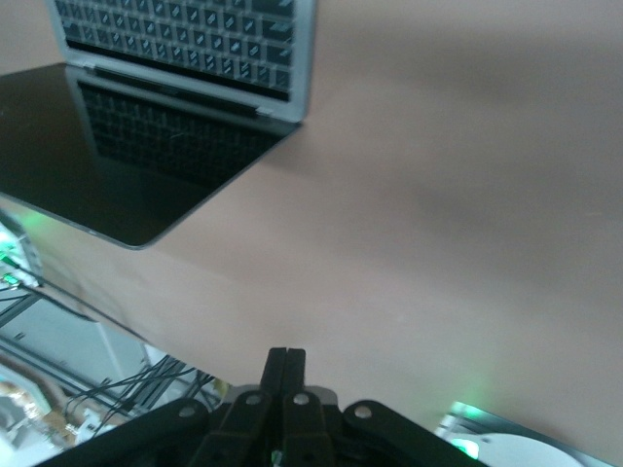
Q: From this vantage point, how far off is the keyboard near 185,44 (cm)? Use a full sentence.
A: From the viewpoint of this photo, the keyboard near 185,44 is 34.8 centimeters away.
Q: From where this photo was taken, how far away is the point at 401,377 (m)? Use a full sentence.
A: The point at 401,377 lies at roughly 0.517 meters from the camera.
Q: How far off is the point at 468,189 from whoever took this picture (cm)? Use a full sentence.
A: The point at 468,189 is at a depth of 33.0 centimeters.
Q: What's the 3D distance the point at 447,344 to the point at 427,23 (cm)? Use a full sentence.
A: Going straight from the point at 447,344 to the point at 427,23 covers 34.3 centimeters.
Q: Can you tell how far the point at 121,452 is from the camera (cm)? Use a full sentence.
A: The point at 121,452 is at a depth of 9.2 centimeters.
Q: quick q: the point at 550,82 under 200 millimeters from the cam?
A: no
